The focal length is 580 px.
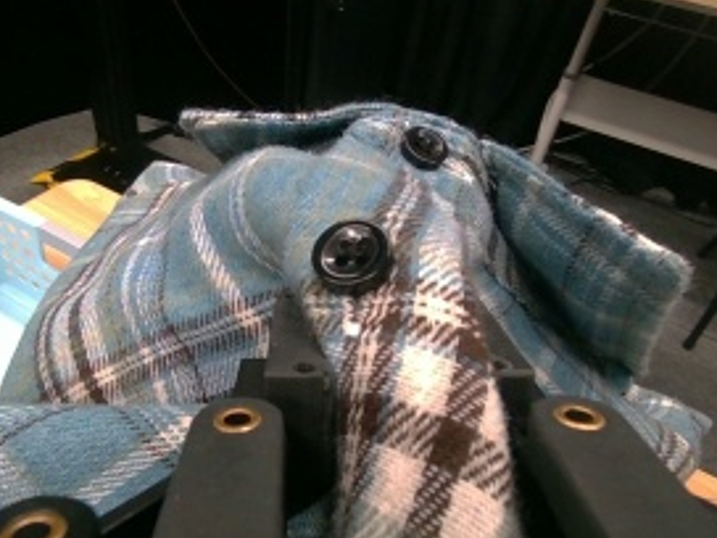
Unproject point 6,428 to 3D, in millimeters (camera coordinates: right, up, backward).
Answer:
(-56, -26, -87)

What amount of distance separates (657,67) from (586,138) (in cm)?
35.4

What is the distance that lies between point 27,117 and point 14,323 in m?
1.360

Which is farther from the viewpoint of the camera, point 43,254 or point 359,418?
point 43,254

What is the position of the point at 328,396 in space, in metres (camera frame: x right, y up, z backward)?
(-0.004, -0.018, -0.079)

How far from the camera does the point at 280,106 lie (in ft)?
5.172

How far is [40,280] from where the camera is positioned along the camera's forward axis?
0.418m

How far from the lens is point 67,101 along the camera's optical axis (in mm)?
1611

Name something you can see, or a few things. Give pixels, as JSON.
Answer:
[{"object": "shirt", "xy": [262, 296]}]

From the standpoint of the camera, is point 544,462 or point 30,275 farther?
point 30,275

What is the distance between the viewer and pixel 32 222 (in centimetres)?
39.4

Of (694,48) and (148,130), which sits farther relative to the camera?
(148,130)

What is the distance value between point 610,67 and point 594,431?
1970 mm

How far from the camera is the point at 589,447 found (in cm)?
6.6

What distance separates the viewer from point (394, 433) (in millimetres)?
74

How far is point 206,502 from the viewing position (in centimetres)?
5.6

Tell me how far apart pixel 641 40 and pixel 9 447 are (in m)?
1.972

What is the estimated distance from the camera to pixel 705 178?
6.508 ft
